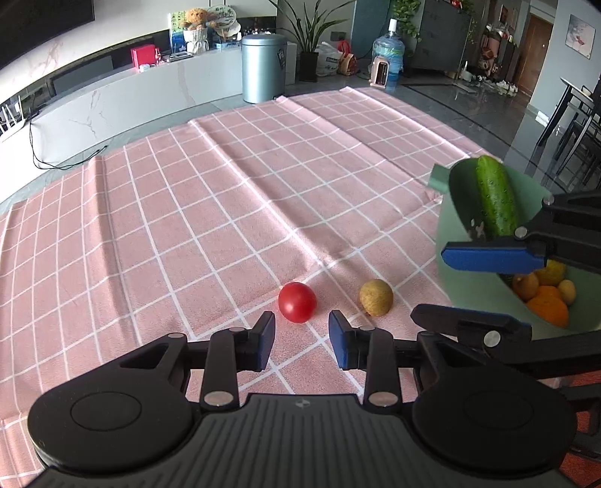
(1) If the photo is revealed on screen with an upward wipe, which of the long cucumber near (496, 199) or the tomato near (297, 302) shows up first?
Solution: the tomato
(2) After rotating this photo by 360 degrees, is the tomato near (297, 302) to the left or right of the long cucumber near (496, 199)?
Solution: left
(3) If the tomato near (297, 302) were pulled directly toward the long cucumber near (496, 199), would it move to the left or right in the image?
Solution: right
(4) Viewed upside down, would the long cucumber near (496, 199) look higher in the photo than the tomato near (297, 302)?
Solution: no
